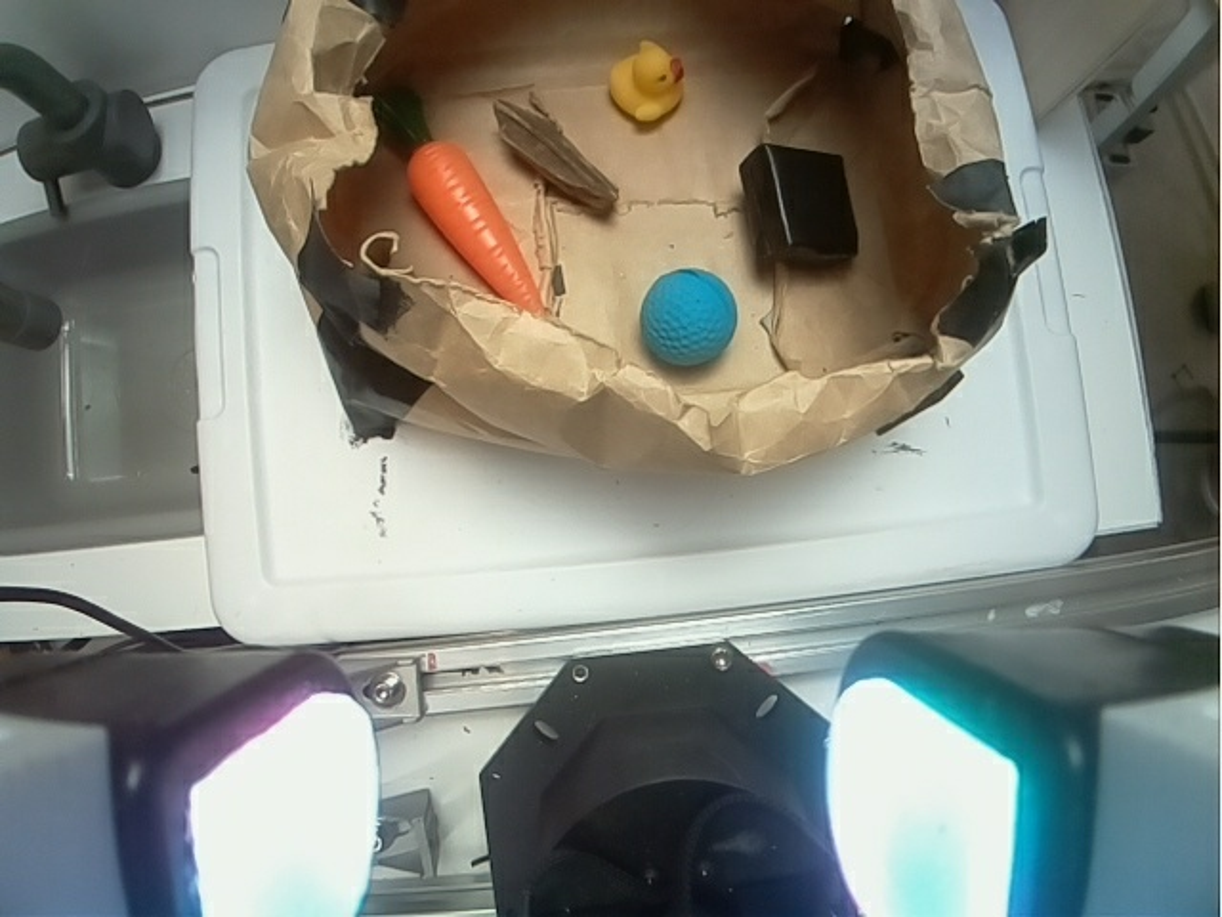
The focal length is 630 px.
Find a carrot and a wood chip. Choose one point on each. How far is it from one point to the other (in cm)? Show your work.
Carrot: pixel (474, 222), depth: about 27.1 cm
Wood chip: pixel (554, 153), depth: about 27.8 cm
Gap in the image plane: about 4.8 cm
Depth gap = 27.8 - 27.1 = 0.7 cm
Straight-line distance = sqrt(gap in the image plane^2 + depth gap^2) = sqrt(4.8^2 + 0.7^2) = 4.9 cm
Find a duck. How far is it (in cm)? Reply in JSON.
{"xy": [646, 81], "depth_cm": 27.8}
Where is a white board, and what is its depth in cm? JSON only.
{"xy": [631, 533], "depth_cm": 28.2}
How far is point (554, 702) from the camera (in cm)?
25.7
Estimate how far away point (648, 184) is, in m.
0.292
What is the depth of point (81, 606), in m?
0.286
